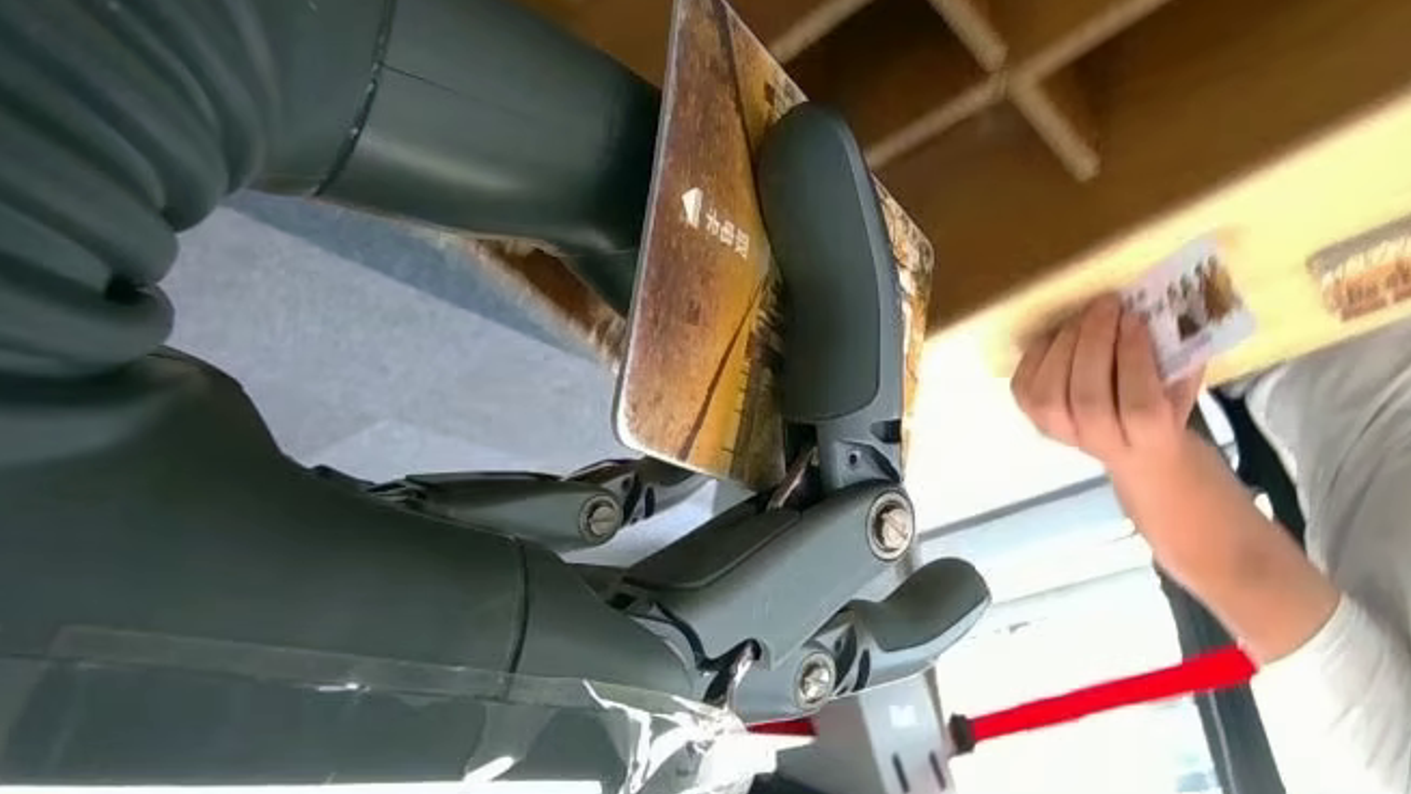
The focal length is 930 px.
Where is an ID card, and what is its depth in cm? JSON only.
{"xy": [1187, 303], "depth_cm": 45.2}
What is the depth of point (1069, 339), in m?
0.49
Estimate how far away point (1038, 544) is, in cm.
359.2
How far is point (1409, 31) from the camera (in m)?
0.14
